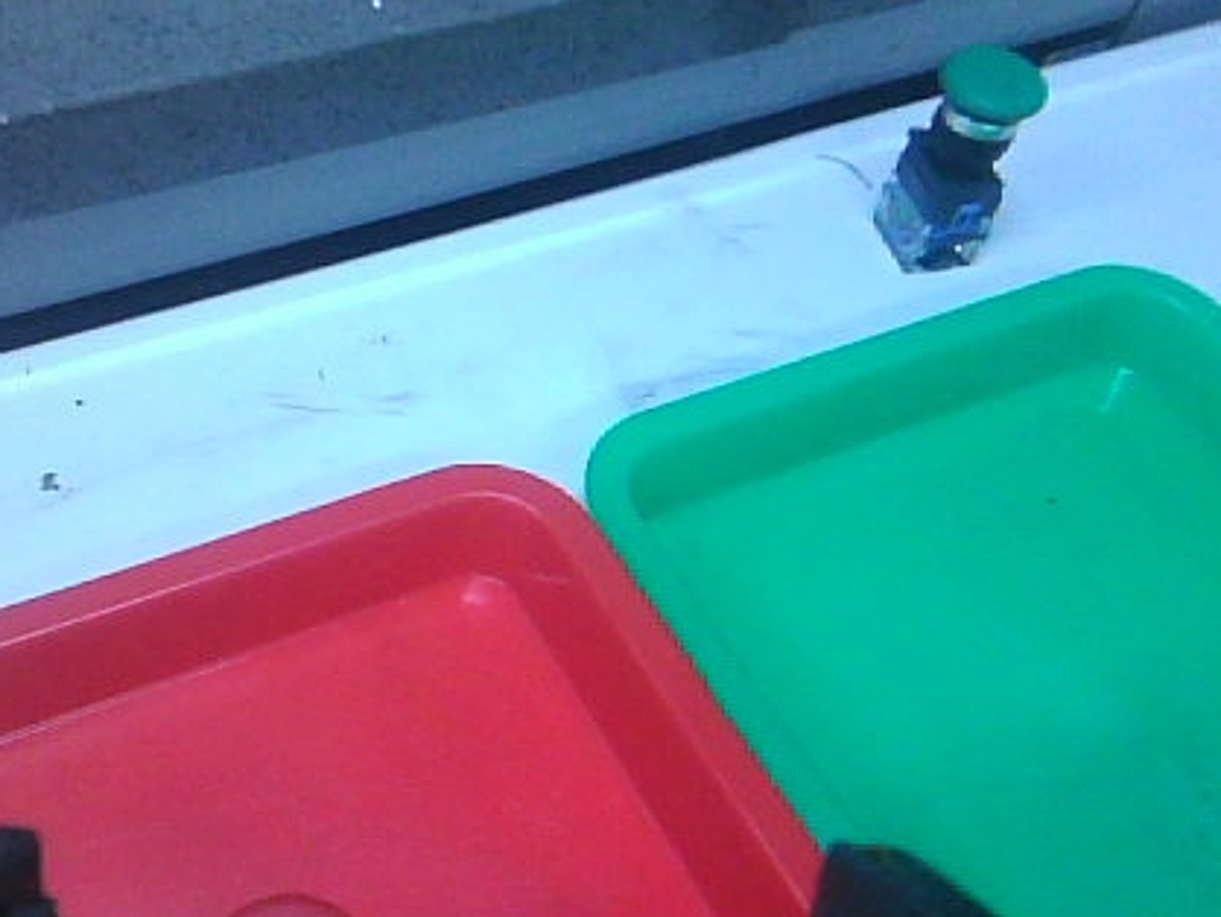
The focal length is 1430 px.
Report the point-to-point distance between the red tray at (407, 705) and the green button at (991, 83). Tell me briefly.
Looks like 31.0 cm.
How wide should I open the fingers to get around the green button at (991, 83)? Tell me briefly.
Somewhere near 3.6 cm.
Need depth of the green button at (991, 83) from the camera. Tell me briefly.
Depth: 51.4 cm.
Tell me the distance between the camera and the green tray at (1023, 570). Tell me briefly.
About 47.9 cm from the camera.
